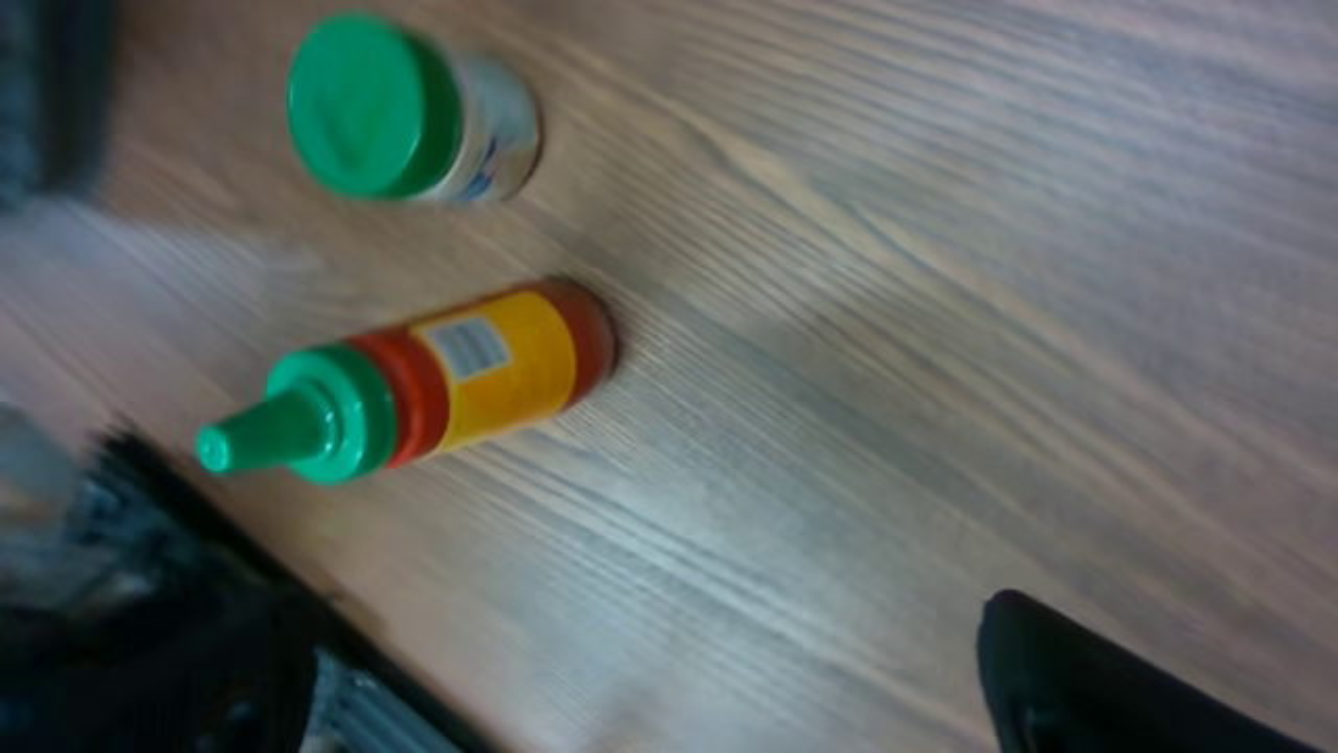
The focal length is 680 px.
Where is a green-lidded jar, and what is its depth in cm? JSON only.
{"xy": [410, 113], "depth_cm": 24.3}
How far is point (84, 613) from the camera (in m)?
0.355
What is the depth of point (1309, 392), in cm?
23.1
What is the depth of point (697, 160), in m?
0.294
